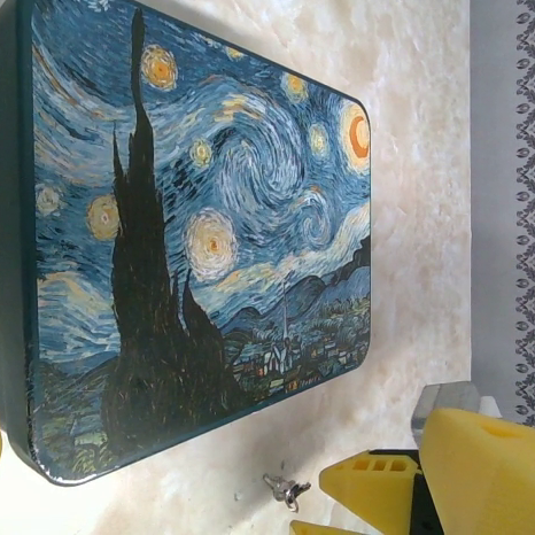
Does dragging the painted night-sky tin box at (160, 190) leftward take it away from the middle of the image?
Yes
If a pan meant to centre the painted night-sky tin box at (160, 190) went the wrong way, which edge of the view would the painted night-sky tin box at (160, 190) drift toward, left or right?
Left
